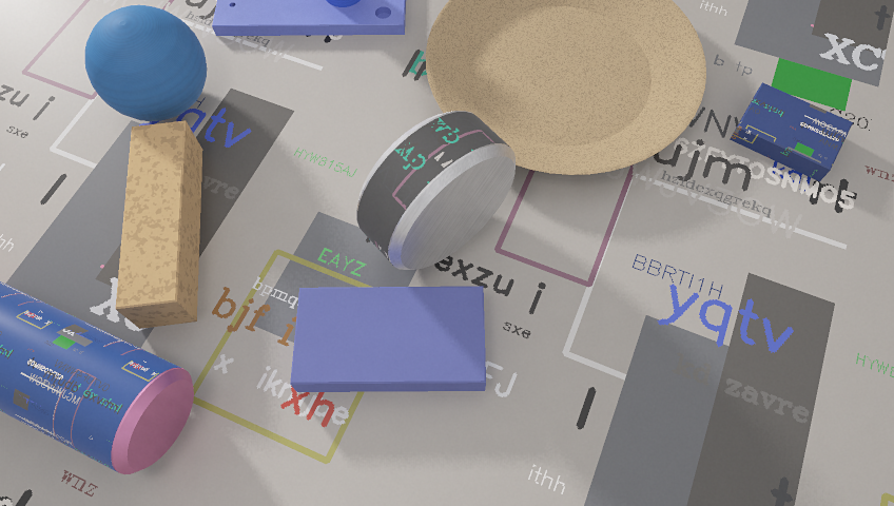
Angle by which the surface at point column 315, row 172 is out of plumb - 90°
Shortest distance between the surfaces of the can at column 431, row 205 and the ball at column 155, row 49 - 0.138 meters
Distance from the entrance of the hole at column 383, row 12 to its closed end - 0.005 meters
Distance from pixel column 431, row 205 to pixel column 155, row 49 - 0.190 meters
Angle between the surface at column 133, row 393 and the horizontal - 12°
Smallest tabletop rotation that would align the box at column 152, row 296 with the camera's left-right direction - 83°
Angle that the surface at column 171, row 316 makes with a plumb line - 0°
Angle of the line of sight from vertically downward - 26°
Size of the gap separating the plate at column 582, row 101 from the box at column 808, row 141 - 0.025 meters
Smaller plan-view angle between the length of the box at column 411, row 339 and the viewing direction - 88°
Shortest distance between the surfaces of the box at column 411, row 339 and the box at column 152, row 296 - 0.058 meters
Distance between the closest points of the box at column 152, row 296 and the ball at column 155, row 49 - 0.009 meters
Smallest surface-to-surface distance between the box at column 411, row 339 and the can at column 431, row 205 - 0.009 meters
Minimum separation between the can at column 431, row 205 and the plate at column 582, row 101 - 0.012 meters
